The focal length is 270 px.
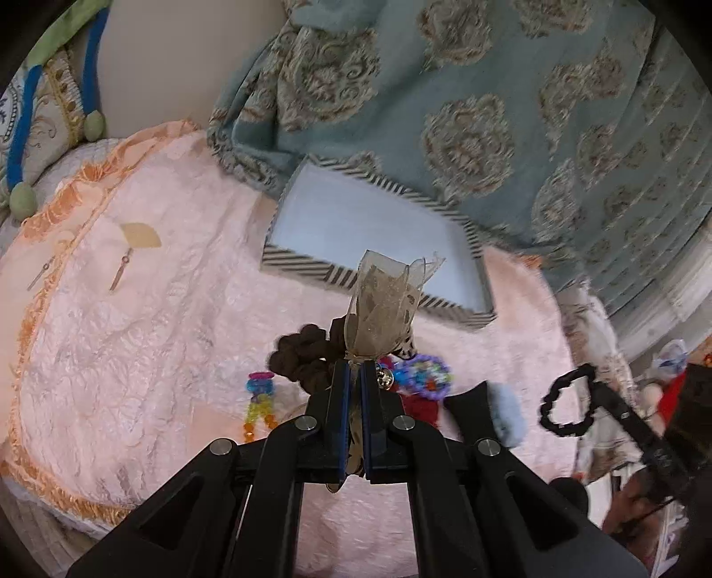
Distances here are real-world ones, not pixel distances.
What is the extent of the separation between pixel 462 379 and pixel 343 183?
13.81 inches

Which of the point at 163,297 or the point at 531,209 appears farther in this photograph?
the point at 531,209

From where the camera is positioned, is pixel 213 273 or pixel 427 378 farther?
pixel 427 378

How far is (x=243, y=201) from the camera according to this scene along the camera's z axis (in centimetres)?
34.6

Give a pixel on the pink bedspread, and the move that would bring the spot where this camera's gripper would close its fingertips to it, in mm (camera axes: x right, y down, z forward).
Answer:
[147, 338], offset (-190, 2, 64)

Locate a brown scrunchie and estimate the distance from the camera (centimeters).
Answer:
(303, 360), 14.1 centimeters

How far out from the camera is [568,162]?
1.530 feet

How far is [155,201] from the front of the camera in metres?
0.281

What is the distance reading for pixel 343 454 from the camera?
66 mm

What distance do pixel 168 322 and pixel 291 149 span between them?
344 mm

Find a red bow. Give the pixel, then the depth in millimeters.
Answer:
[418,406], 255 millimeters

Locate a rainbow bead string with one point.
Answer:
(258, 403)

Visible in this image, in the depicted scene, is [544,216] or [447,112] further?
[544,216]

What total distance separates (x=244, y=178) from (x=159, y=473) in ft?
1.303

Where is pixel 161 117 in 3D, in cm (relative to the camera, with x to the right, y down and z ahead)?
(-41.8, -38.9, 37.6)

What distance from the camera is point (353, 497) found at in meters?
0.190

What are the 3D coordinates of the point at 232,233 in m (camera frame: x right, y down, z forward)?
(-0.149, -0.078, 0.300)

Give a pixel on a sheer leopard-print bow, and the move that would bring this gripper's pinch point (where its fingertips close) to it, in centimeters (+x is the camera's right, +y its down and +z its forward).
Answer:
(385, 307), offset (1.5, -3.0, 0.7)

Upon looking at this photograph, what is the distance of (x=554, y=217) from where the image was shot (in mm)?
558

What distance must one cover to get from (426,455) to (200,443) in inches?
7.58

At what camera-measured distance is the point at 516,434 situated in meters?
0.237

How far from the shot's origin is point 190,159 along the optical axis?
1.144 ft
